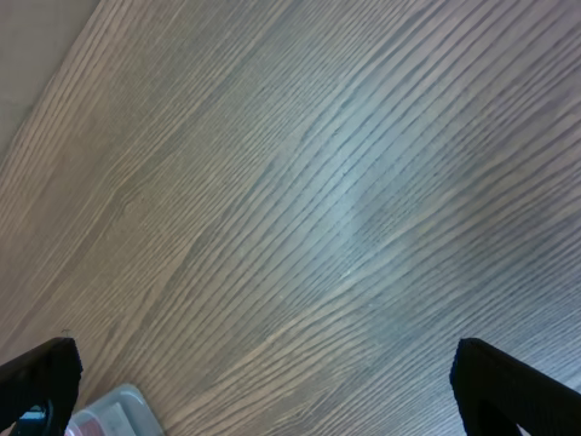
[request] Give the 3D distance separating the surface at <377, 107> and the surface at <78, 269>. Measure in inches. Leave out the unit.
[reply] 14.7
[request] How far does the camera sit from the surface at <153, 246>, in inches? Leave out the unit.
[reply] 16.1
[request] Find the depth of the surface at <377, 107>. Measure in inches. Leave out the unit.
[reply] 13.0
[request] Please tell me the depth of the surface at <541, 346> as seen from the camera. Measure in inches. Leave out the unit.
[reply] 12.5
